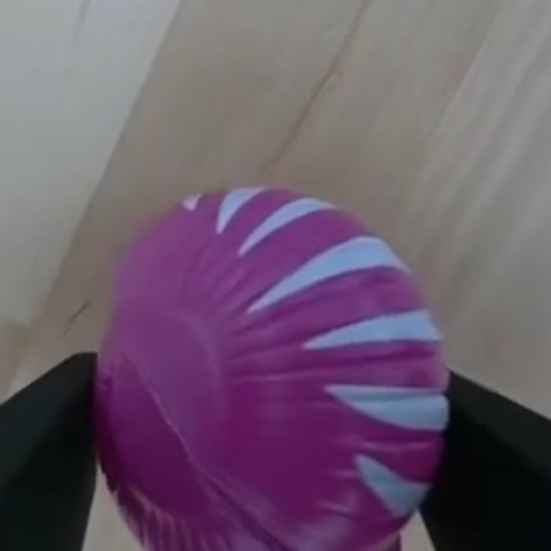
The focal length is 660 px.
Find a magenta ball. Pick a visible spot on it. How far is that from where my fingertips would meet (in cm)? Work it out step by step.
Where the fingertips would meet: pixel (259, 391), depth ≈ 11.0 cm
Magenta ball: pixel (269, 403), depth ≈ 8.0 cm
Ahead = object depth − fingertip depth = 8.0 − 11.0 = -3.0 cm
Right of the fingertips ≈ -0.1 cm
Down from the fingertips ≈ -0.4 cm
Distance = √(ahead² + right² + down²) = √((-3.0)² + (-0.1)² + (-0.4)²) = 3.0 cm
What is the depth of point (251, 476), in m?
0.08
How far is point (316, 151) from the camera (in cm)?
11.2
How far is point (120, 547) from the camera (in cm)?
12.8
